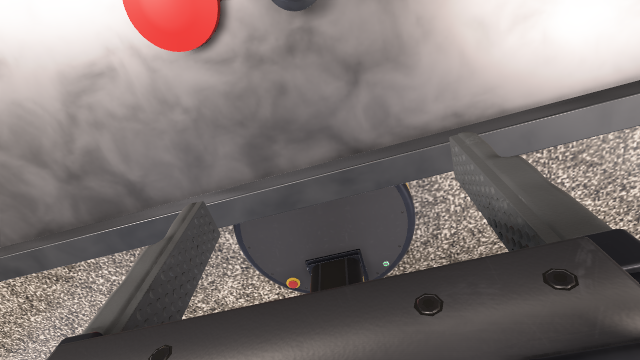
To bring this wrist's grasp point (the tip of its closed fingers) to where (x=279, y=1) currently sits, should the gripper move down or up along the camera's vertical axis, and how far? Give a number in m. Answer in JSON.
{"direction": "up", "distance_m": 0.158}

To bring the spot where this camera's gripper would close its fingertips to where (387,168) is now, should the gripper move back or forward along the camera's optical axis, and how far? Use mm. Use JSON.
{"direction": "forward", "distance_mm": 206}

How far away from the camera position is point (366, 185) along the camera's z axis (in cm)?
37.2

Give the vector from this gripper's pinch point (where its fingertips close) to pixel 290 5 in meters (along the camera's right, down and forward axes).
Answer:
(-0.028, -0.155, 0.145)

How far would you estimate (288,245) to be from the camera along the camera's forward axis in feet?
3.711

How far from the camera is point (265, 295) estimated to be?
158.6cm

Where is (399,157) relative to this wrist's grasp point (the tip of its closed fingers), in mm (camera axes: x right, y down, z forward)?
(79, -27, 200)

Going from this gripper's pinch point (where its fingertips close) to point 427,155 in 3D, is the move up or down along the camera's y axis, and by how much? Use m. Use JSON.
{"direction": "up", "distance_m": 0.029}

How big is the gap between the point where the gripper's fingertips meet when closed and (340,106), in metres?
0.223

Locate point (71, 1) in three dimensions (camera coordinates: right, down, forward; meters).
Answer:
(-0.231, -0.166, 0.323)

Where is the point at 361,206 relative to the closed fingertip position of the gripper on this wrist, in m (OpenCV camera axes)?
(0.123, 0.076, 0.900)

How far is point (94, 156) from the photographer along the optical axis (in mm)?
396

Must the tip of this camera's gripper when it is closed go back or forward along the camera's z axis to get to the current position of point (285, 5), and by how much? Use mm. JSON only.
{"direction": "forward", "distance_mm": 145}

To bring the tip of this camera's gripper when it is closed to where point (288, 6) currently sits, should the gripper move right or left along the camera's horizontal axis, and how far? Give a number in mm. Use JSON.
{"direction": "left", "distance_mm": 30}

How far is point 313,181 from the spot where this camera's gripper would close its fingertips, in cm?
21.5

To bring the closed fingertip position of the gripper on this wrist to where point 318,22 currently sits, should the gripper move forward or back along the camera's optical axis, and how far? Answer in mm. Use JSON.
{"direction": "forward", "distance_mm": 171}

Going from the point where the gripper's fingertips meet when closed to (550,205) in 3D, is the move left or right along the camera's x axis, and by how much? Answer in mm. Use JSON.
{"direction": "right", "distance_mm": 56}

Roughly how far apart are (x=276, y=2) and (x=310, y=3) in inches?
1.16
